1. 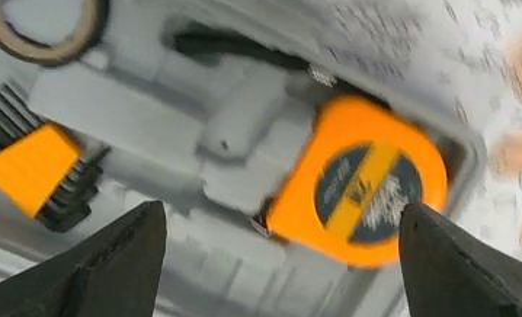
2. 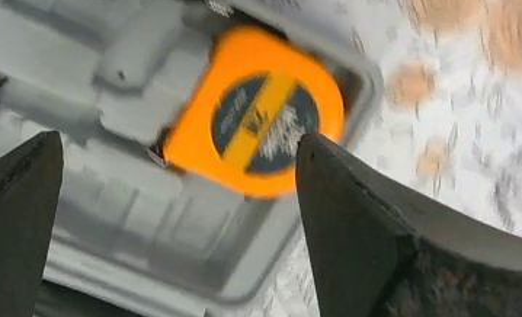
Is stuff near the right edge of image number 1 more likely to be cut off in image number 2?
no
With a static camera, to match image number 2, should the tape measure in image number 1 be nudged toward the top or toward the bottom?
toward the top
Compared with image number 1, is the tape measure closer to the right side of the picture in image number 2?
no
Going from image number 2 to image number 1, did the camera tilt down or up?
up
